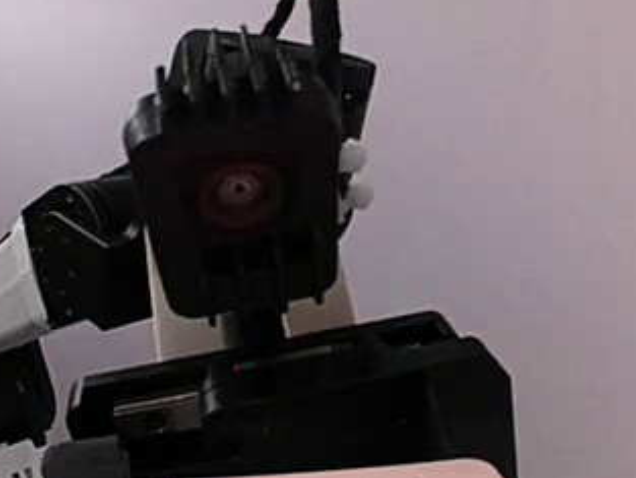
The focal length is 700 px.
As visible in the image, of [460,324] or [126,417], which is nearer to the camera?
[126,417]

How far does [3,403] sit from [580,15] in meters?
0.642

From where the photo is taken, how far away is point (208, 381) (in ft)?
0.531

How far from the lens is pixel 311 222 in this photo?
13.2cm

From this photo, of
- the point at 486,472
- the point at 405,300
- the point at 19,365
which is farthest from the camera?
the point at 405,300

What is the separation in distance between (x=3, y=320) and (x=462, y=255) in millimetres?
441

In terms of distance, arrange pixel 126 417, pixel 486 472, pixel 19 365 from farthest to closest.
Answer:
pixel 19 365, pixel 126 417, pixel 486 472

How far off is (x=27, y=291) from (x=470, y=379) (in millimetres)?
238

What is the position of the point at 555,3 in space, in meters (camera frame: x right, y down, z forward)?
(0.241, -0.248, 0.663)

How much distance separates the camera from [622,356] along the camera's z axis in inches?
27.17

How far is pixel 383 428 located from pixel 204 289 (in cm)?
5.3

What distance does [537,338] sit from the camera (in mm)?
676

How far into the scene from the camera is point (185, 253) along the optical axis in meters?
0.130

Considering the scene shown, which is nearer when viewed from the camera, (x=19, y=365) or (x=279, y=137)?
(x=279, y=137)

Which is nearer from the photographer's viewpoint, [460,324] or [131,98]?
[131,98]

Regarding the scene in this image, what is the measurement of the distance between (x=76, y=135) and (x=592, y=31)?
52.4 cm

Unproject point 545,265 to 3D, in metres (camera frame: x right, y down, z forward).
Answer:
(0.229, 0.025, 0.673)

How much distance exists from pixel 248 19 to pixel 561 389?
0.485m

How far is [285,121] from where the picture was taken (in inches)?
4.46

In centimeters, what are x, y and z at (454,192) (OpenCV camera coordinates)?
(13.0, -4.6, 65.8)

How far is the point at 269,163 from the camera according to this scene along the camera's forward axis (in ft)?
0.391

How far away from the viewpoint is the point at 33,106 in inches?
23.67

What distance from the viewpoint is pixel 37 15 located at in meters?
0.598
